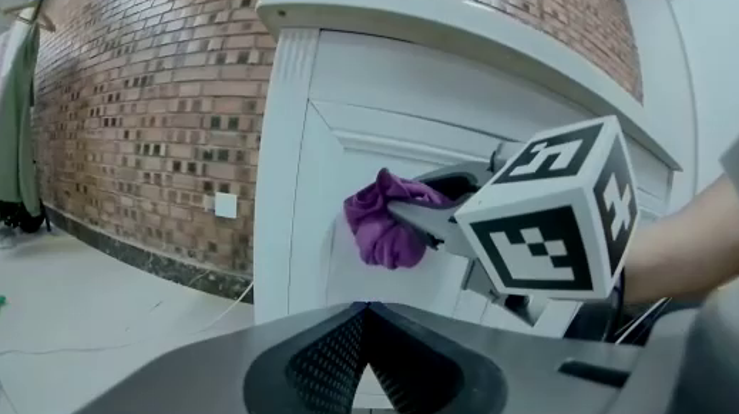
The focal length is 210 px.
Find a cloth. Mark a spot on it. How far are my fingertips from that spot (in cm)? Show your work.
Where the fingertips would meet: pixel (379, 298), depth ≈ 11.0 cm
Cloth: pixel (386, 219), depth ≈ 22.7 cm
Forward = object depth - fingertip depth = 22.7 - 11.0 = 11.7 cm
Right of the fingertips ≈ 1.5 cm
Down from the fingertips ≈ -3.2 cm
Straight-line distance = √(forward² + right² + down²) = √(11.7² + 1.5² + (-3.2)²) = 12.2 cm
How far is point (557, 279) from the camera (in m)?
0.080
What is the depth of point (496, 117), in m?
0.241
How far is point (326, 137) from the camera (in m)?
0.239
